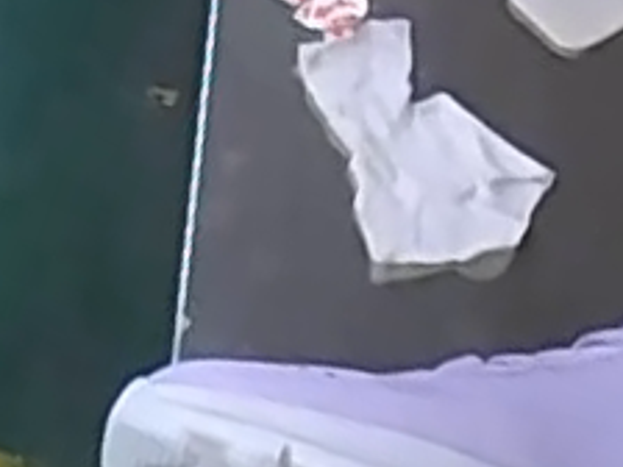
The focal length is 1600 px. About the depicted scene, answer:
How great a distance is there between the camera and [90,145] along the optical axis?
57.0cm

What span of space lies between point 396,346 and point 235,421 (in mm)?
152

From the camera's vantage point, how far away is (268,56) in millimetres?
555

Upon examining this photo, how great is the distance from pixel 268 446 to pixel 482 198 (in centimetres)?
18.5

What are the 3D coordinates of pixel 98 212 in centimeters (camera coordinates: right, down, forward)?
(-7.4, -0.7, 55.5)

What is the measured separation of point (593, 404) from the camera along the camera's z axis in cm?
41.6

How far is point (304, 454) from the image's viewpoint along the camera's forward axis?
1.225ft

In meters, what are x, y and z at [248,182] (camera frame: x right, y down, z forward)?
(-0.021, -0.017, 0.529)

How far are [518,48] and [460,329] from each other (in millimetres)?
118

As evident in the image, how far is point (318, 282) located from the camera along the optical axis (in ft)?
1.719

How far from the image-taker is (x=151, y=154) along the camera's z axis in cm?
57.2

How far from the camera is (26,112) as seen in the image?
0.572m

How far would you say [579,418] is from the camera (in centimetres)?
41.1

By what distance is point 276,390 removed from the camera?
0.392 meters

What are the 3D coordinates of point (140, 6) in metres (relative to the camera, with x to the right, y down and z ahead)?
(-0.065, -0.086, 0.605)

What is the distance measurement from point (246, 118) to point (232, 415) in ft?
0.575
